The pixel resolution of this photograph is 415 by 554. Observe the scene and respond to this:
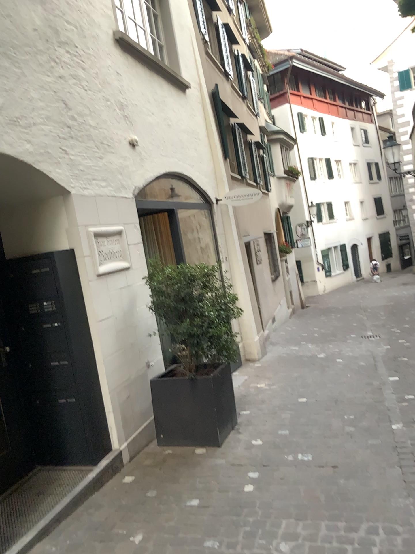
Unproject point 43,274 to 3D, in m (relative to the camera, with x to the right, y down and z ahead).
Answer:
(-1.27, 0.00, 3.55)

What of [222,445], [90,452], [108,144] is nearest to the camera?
[90,452]

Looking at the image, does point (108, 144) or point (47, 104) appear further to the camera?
point (108, 144)

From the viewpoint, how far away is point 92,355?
12.1 ft

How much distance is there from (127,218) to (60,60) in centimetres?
147

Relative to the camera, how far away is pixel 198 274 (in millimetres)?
4082

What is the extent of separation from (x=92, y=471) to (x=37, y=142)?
2.47 meters

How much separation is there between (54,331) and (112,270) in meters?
0.82

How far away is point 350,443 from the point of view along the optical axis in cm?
368

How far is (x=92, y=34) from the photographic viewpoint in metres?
4.30

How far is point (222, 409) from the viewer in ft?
13.7

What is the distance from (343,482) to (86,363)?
6.79 ft

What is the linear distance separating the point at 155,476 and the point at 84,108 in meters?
3.07

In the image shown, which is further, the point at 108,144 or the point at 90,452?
the point at 108,144

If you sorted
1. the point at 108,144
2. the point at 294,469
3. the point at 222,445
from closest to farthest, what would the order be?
the point at 294,469 < the point at 222,445 < the point at 108,144

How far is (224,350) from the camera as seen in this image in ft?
13.4

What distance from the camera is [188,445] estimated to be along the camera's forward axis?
4.02 meters

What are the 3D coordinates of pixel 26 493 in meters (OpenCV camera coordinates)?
(-1.32, 1.57, 3.32)

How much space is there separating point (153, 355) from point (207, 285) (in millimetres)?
1060

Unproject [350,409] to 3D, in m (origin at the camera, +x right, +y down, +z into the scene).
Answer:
(1.38, 1.30, 4.47)

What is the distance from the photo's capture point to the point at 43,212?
369cm

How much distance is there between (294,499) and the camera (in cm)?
292
